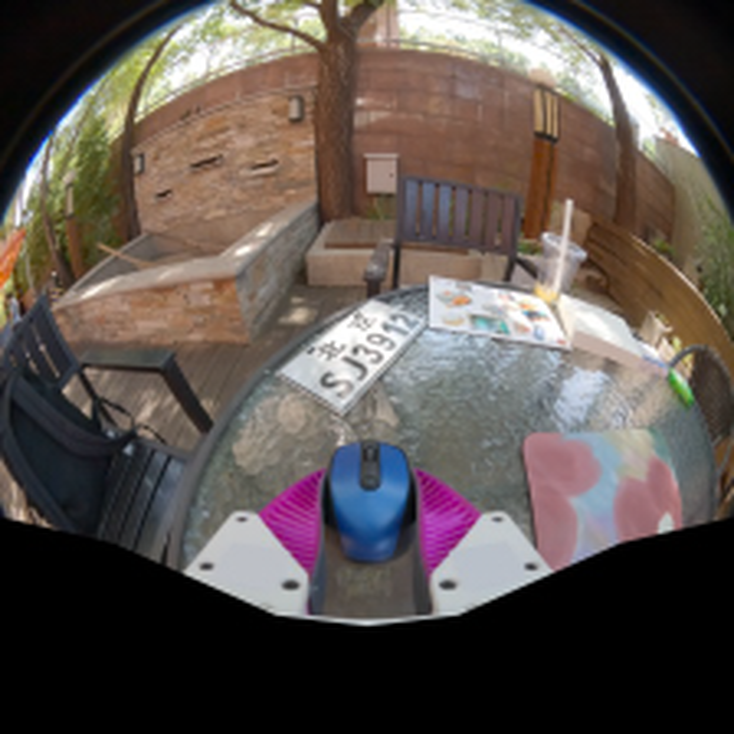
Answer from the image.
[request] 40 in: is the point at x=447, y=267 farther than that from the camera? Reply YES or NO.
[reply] YES.
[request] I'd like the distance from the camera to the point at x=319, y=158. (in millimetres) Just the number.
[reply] 2260
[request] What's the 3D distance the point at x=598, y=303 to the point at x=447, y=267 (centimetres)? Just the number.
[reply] 178.1
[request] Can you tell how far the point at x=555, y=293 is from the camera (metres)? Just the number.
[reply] 0.407
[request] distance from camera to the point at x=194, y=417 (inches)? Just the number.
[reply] 20.0
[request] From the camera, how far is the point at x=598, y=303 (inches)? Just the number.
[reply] 83.7
